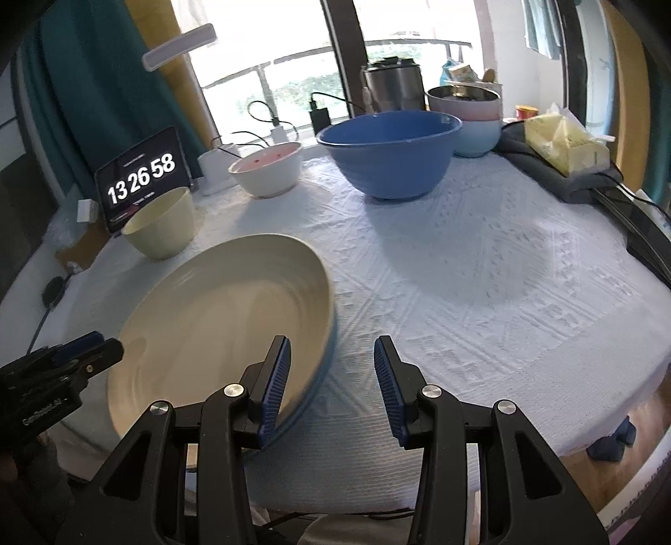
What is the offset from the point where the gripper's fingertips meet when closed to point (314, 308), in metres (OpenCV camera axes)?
(-0.013, -0.013, 0.043)

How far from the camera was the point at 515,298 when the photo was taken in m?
0.155

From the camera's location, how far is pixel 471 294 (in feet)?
0.559

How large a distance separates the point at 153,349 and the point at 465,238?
0.964 feet

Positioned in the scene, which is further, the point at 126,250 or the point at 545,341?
the point at 126,250

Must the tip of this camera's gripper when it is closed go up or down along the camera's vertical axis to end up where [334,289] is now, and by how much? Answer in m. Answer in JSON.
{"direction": "up", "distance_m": 0.023}

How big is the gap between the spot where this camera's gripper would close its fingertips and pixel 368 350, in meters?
0.041

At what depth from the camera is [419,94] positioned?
0.972 feet

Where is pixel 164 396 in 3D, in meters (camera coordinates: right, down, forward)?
(-0.123, 0.090, 0.143)

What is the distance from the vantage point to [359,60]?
45.0 cm

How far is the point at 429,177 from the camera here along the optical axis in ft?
0.770

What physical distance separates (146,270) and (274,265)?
0.240 meters

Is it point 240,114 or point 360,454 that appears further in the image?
point 240,114

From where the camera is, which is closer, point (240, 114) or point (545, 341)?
point (545, 341)

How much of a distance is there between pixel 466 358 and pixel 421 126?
29.0 cm

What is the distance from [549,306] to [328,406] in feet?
0.564

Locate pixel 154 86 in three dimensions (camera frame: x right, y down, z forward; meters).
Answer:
(-0.376, -0.396, 0.339)

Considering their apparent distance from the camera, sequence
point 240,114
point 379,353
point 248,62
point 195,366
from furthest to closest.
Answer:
point 240,114 > point 248,62 > point 195,366 > point 379,353

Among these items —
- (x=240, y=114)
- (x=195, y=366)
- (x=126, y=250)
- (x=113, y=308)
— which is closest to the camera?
(x=195, y=366)

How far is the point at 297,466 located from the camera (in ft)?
0.376

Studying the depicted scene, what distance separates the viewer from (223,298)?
209 millimetres

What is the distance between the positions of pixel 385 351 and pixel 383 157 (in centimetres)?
17.4

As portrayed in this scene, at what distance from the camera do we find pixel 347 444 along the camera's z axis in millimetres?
120

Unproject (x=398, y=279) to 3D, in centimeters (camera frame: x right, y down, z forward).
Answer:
(5.2, 0.5, 19.8)

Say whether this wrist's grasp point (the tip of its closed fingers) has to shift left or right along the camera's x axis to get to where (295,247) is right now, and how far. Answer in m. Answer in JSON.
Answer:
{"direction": "left", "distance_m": 0.029}

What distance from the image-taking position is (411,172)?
224 mm

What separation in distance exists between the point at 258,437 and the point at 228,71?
2.206 metres
